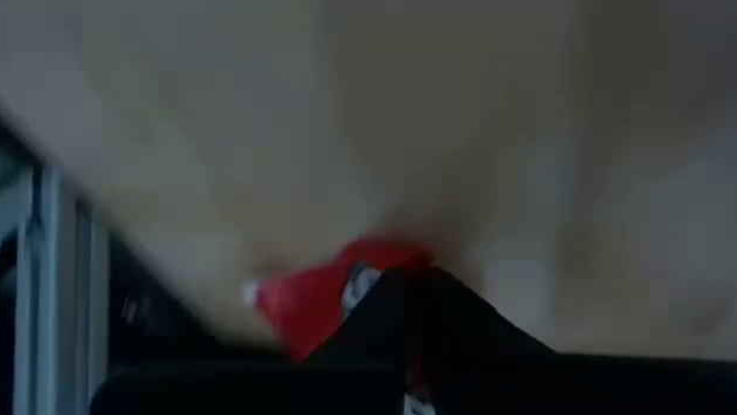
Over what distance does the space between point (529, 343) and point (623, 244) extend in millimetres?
40

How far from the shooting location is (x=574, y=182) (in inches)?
2.99

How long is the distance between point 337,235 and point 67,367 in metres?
0.109

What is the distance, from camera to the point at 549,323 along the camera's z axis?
0.359ft

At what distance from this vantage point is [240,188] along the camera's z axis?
102mm

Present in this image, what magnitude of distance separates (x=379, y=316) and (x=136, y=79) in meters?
0.073

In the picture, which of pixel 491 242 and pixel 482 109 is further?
pixel 491 242

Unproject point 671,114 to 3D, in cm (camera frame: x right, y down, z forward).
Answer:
(5.0, -1.5, 6.3)

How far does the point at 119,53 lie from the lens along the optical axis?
8.1 cm

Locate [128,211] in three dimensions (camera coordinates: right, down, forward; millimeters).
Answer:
(-77, 1, 122)

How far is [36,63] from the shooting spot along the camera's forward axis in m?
0.089

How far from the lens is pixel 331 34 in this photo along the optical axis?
0.067 metres

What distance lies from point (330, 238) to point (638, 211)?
0.072 m

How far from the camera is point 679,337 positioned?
100mm

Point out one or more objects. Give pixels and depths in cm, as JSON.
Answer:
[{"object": "red wrapper", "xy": [325, 296], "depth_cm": 11.8}]

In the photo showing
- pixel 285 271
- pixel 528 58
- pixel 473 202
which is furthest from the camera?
pixel 285 271

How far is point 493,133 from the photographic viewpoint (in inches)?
2.87

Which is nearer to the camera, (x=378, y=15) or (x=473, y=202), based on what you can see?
(x=378, y=15)
